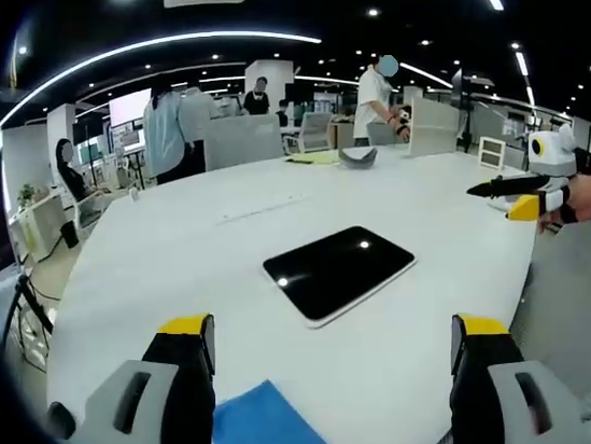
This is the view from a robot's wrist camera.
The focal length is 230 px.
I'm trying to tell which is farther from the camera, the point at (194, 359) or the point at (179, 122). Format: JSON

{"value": "point at (179, 122)"}

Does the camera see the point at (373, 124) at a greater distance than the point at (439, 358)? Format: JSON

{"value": true}

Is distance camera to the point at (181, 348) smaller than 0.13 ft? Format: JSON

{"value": false}

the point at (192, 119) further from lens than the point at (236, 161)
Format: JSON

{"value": true}

